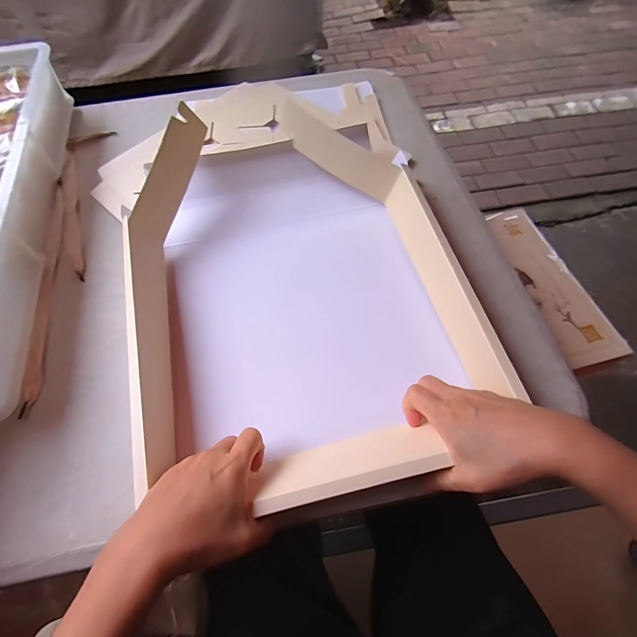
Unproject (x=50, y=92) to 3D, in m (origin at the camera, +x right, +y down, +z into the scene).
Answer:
(-0.428, -0.358, 0.577)

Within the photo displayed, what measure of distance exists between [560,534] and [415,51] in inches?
104.11

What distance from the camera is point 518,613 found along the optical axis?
42.7 centimetres

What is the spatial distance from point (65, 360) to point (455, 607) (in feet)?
1.761

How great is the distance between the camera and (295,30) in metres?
1.874

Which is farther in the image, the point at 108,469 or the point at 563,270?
the point at 563,270

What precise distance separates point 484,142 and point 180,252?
72.16 inches

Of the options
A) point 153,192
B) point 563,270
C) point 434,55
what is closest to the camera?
point 153,192

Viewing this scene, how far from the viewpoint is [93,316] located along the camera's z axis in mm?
444

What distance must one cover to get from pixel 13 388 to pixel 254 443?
284 mm

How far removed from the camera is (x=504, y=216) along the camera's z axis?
838mm

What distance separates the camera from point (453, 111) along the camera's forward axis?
2.092 meters

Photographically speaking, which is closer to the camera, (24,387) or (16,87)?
(24,387)

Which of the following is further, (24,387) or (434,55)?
(434,55)

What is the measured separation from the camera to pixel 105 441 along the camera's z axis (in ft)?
1.219

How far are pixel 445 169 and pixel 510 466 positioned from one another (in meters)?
0.455

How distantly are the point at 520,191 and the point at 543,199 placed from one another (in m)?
0.100

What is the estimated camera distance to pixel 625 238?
1.582m

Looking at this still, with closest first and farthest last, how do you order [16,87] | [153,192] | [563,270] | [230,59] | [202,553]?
[202,553] < [153,192] < [16,87] < [563,270] < [230,59]

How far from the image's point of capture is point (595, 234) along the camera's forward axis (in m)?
1.595

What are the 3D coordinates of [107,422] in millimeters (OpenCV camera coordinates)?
(-229, 114, 383)

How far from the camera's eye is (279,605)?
41.6 cm

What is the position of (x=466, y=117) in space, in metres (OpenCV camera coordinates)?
(0.802, -1.093, 2.059)
